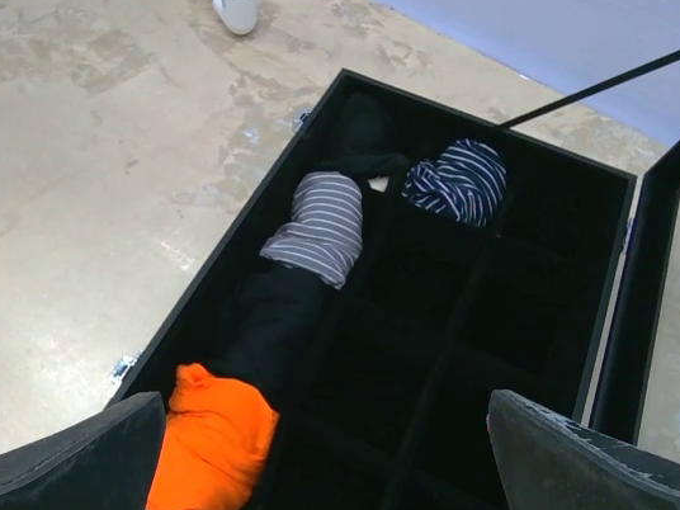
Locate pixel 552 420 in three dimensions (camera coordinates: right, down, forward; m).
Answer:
(0.043, 0.034, 0.112)

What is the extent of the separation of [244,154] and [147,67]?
0.150 metres

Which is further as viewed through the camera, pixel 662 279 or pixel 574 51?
pixel 574 51

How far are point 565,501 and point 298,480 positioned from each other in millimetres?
237

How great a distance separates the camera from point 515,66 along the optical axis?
0.583 meters

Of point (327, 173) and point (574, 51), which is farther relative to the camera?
point (574, 51)

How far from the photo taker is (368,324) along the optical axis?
35.5cm

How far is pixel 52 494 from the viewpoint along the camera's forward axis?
0.272 ft

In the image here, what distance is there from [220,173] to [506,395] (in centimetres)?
38.9

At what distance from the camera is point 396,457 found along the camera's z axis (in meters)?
0.310

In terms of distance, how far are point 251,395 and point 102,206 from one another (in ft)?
0.768

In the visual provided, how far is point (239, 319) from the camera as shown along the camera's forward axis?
360 millimetres

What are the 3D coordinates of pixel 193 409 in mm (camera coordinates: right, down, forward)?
(-86, 90, 318)

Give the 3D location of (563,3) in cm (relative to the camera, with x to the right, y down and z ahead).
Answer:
(21.1, -23.7, 52.2)

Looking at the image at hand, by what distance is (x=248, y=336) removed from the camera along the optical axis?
1.136 ft

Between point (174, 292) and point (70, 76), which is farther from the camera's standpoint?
point (70, 76)

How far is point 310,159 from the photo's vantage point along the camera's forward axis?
42.6 centimetres

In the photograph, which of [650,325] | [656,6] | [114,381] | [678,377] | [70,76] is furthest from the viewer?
[70,76]

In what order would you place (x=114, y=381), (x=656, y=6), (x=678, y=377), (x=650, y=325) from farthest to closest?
(x=656, y=6), (x=678, y=377), (x=114, y=381), (x=650, y=325)

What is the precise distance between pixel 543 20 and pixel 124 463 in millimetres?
566

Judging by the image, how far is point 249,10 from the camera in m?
0.549

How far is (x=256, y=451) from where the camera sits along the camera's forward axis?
0.314 metres

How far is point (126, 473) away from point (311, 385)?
22.6 centimetres
